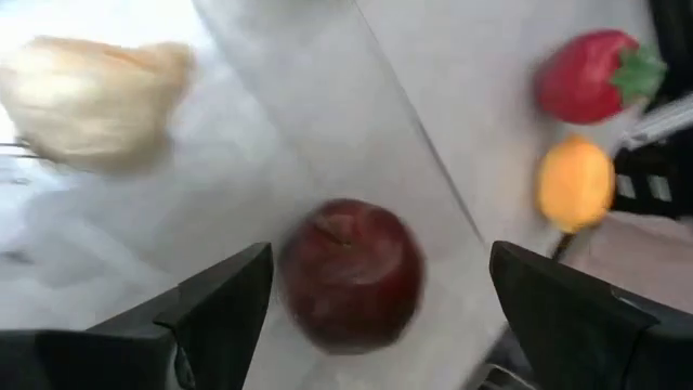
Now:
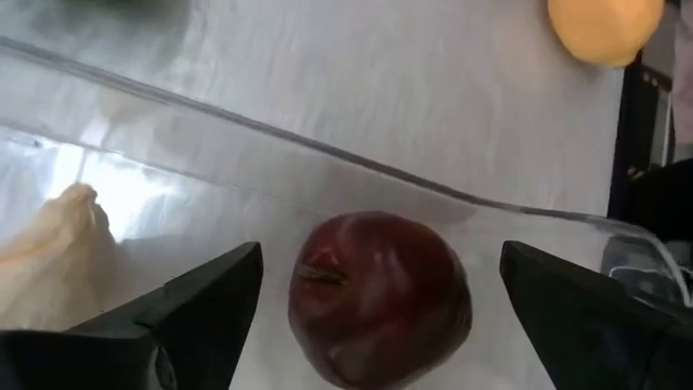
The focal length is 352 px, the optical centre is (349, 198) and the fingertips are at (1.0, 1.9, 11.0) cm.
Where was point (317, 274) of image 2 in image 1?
[328, 230]
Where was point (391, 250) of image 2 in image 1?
[396, 243]
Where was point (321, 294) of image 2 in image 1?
[323, 246]
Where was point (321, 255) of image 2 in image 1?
[340, 218]
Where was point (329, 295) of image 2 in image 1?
[330, 250]
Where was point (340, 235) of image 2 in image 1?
[361, 213]
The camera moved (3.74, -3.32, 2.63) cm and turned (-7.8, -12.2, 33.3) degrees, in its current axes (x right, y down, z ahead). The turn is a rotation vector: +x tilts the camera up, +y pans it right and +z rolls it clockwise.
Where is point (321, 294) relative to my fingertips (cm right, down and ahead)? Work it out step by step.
Same point in image 1: (323, 246)
Lens distortion: small
Corrected for the turn = (323, 246) rotated by (7.8, 12.2, -33.3) degrees = (411, 186)
Disparity in y = 186 - 294 = -108 px
Pixels from centre = 186 - 198 = -12 px
Depth = (focal length * move down - pixels from centre * move ahead) / disparity = (352 * (-3.32) - (-12) * 2.63) / (-108) = (-1168.64 - (-31.56)) / (-108) = -1137.08 / (-108) = 10.5 cm
Right of the camera = (x - centre x) * depth / focal length = (321 - 349) * 10.5 / 352 = -0.8 cm
Down from the camera = (y - centre y) * depth / focal length = (294 - 198) * 10.5 / 352 = 2.9 cm
Offset = (right, down, depth) - fingertips = (-0.8, 2.9, 10.5) - (1.0, 1.9, 11.0) = (-1.8, 1.0, -0.5) cm
Would the fingertips close on that exact spot? yes
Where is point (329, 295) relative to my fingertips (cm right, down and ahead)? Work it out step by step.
Same point in image 1: (330, 250)
Lens distortion: small
Corrected for the turn = (330, 250) rotated by (7.8, 12.2, -33.3) degrees = (420, 185)
Disparity in y = 185 - 295 = -110 px
Pixels from centre = 185 - 198 = -13 px
Depth = (focal length * move down - pixels from centre * move ahead) / disparity = (352 * (-3.32) - (-13) * 2.63) / (-110) = (-1168.64 - (-34.19)) / (-110) = -1134.45 / (-110) = 10.3 cm
Right of the camera = (x - centre x) * depth / focal length = (329 - 349) * 10.3 / 352 = -0.6 cm
Down from the camera = (y - centre y) * depth / focal length = (295 - 198) * 10.3 / 352 = 2.8 cm
Offset = (right, down, depth) - fingertips = (-0.6, 2.8, 10.3) - (1.0, 1.9, 11.0) = (-1.6, 0.9, -0.7) cm
Would the fingertips close on that exact spot? yes
